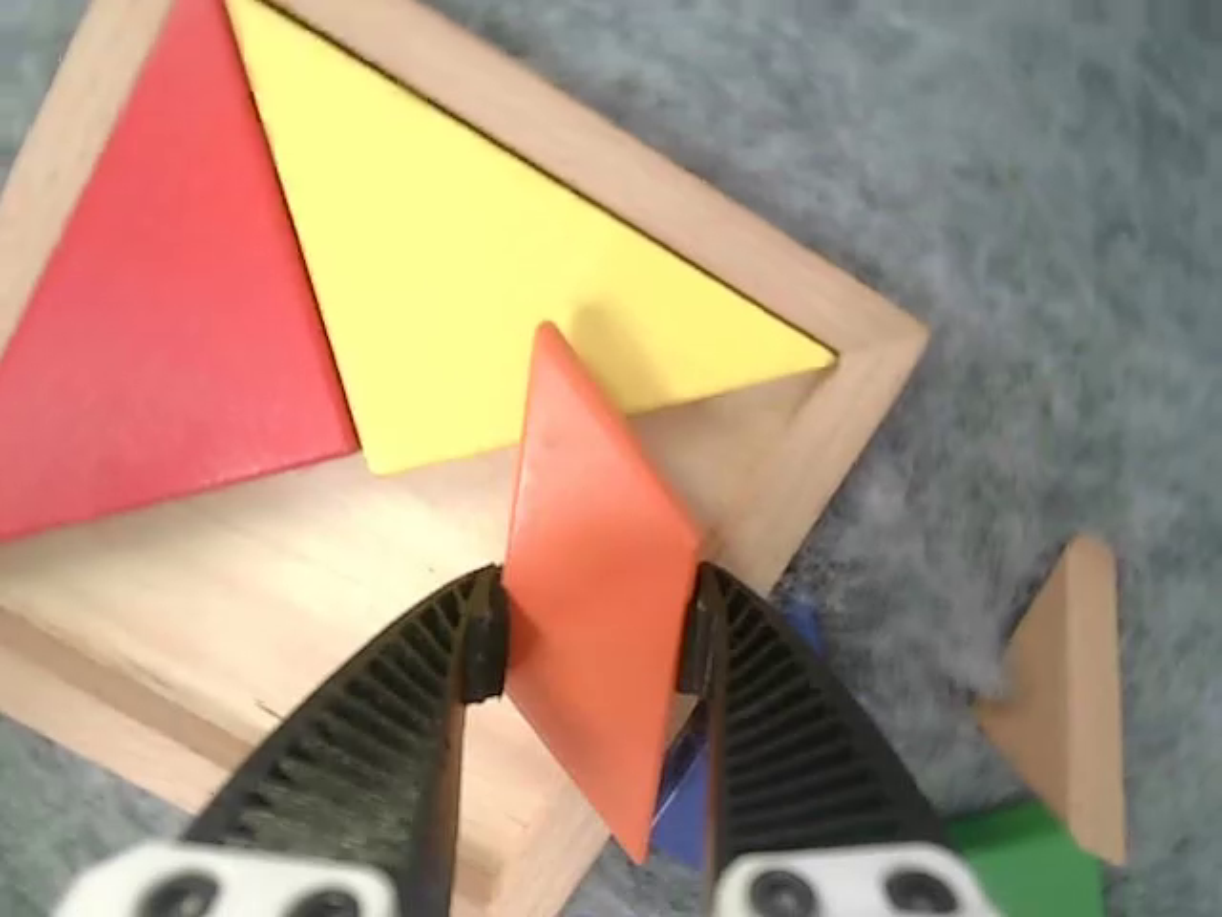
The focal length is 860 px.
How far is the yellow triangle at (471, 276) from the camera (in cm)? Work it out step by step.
Actual span ≈ 4.8 cm
Endpoints: (365, 448), (537, 171)
Span in the image = √((537 − 365)² + (448 − 171)²) = 326 px
Depth = focal length × actual span / span in the image = 860 × 4.8 / 326 = 12.7 cm
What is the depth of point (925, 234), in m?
0.13
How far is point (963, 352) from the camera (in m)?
0.13
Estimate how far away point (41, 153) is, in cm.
12.2
